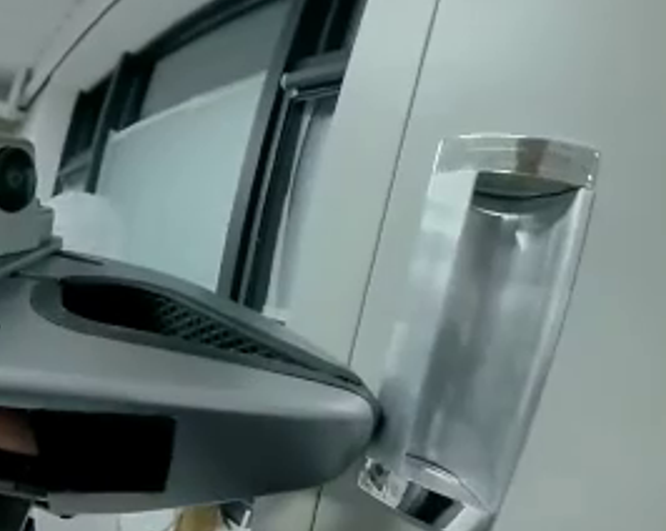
Guess how far the spot at pixel x=111, y=156 is from the lens. (in centimeters) 250.1
i need the depth for the spot at pixel x=341, y=164
(in centimeters) 14.1
What depth would a depth sensor at the camera report for the spot at pixel x=351, y=524 in centimeters? 10.4
What is the Euclidean distance between the spot at pixel x=351, y=524 and the spot at pixel x=341, y=164 in centimeters? 12.6
What's the front-to-back distance from the spot at pixel x=261, y=274 to the spot at pixel x=111, y=171, relative to the camera in centimeters? 112.3
For this image, determine the depth of the spot at pixel x=111, y=384. (in centimeters) 6.1
In three-dimensional space, how far apart are the spot at pixel x=261, y=274 and the spot at pixel x=111, y=384 in centimeters? 127.2
